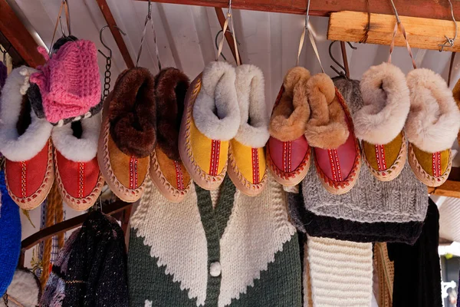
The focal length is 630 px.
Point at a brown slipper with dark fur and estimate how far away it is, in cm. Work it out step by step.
Position in the image: (128, 133)
Opposite edges: (122, 199), (136, 67)
Size in the image = √((136 - 122)² + (199 - 67)²) = 133 px
Physical size ≈ 23.0 cm
Depth = focal length · physical size / size in the image = 630 · 23.0 / 133 = 108.9 cm
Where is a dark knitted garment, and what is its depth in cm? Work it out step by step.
Position in the image: (349, 226)
Opposite edges: (291, 216), (417, 237)
Size in the image = √((417 - 291)² + (237 - 216)²) = 128 px
Physical size ≈ 25.4 cm
Depth = focal length · physical size / size in the image = 630 · 25.4 / 128 = 125.0 cm
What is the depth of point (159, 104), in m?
1.163
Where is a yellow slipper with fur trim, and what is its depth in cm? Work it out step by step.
Position in the image: (249, 132)
Opposite edges: (249, 195), (251, 66)
Size in the image = √((251 - 249)² + (195 - 66)²) = 129 px
Physical size ≈ 23.4 cm
Depth = focal length · physical size / size in the image = 630 · 23.4 / 129 = 114.3 cm
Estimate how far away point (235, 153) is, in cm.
114.4
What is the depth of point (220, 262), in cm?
131.1
